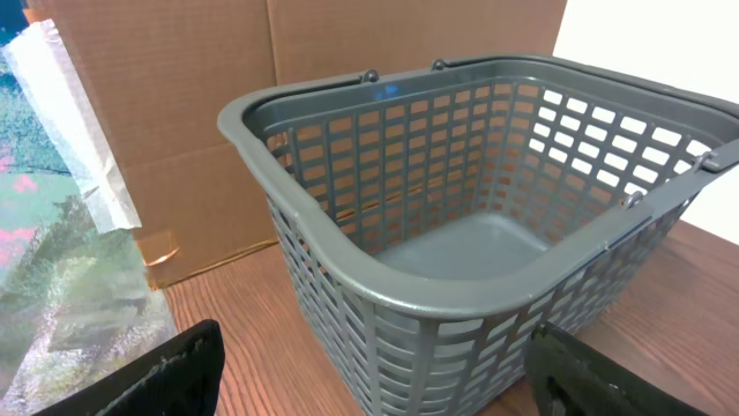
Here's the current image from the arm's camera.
Prompt: is the cardboard box near 170,58 on the gripper's right side
Format: JSON
Response: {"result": false}

Prompt: If I want the jaws centered on the cardboard box near 170,58 vertically in the wrist view, how far up or down do I go, in meters? Format: JSON Positive means down.
Response: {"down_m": -0.042}

Prompt: Along the gripper's pointing direction, how far is the fingertip plane from the cardboard box near 170,58, in meters? Format: JSON
Response: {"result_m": 0.343}

